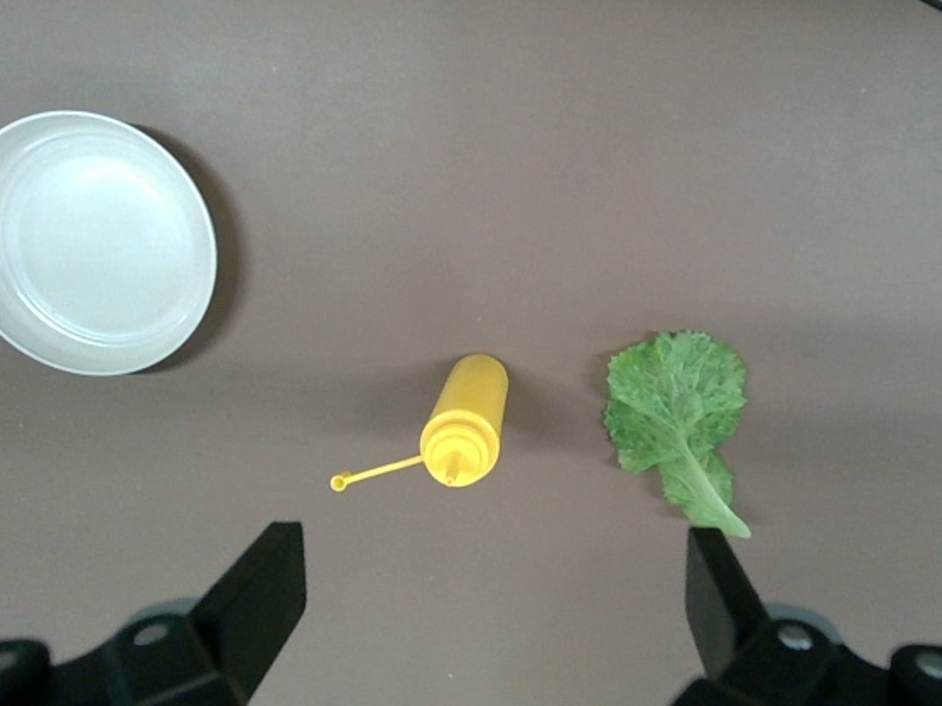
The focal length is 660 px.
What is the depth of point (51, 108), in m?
0.497
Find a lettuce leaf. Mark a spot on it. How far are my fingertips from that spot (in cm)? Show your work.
Where the fingertips would meet: pixel (501, 541), depth ≈ 16.4 cm
Lettuce leaf: pixel (681, 407), depth ≈ 50.3 cm
Forward = object depth - fingertip depth = 50.3 - 16.4 = 33.9 cm
Right of the fingertips ≈ 11.6 cm
Down from the fingertips ≈ 2.1 cm
Distance = sqrt(forward^2 + right^2 + down^2) = sqrt(33.9^2 + 11.6^2 + 2.1^2) = 35.9 cm
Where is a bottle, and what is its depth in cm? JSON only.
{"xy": [466, 421], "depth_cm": 38.1}
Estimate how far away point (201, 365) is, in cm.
52.9
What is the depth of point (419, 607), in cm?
56.0
